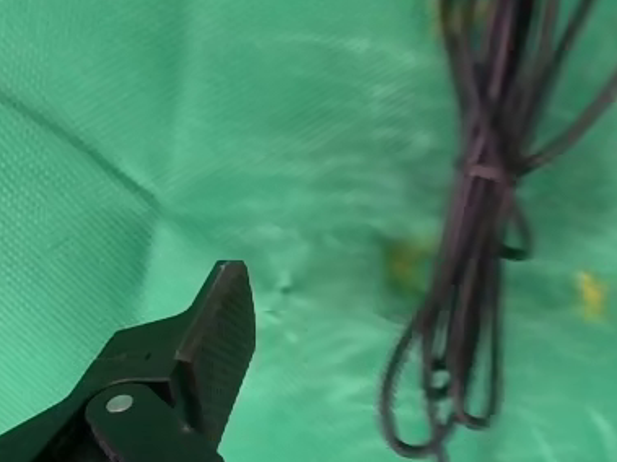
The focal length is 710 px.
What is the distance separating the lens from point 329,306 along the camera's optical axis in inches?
6.87

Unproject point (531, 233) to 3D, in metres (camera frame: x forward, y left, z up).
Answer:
(0.176, -0.057, -0.001)

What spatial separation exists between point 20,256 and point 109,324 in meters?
0.023

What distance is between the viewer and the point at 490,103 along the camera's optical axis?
0.153m

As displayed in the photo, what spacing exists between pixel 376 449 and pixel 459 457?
25 mm

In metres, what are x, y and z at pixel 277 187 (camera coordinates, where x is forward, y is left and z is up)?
(0.163, 0.006, 0.010)

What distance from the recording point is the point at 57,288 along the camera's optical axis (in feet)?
0.538

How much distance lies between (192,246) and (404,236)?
0.161ft

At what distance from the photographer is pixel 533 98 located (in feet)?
0.530

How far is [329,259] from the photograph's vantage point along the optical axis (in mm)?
170

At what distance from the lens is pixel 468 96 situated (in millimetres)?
155

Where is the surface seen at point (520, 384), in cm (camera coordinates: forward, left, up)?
(19.0, -5.9, -4.3)

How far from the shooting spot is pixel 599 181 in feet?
0.571

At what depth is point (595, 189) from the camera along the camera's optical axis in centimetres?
17.5

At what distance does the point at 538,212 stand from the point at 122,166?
98 mm

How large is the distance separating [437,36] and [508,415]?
0.346ft

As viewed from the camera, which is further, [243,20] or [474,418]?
[474,418]

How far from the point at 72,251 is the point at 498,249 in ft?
0.314

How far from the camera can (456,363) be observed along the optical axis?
0.177 m
